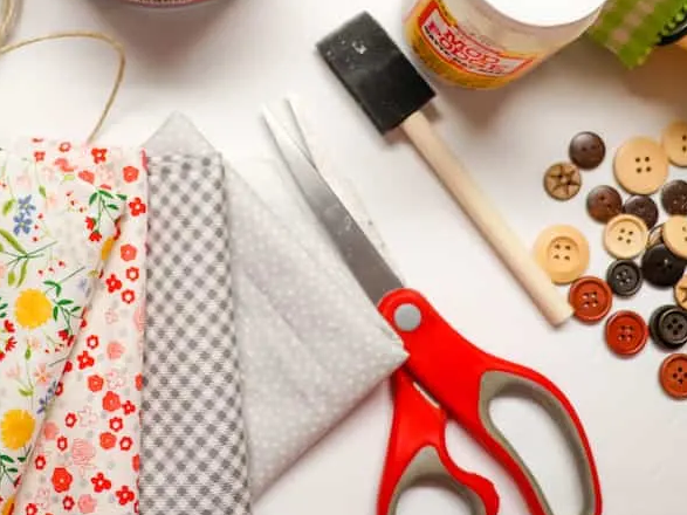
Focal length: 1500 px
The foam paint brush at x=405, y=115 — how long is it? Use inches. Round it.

It's about 6 inches long.

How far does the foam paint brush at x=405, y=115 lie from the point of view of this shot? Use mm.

I'd estimate 585 millimeters.

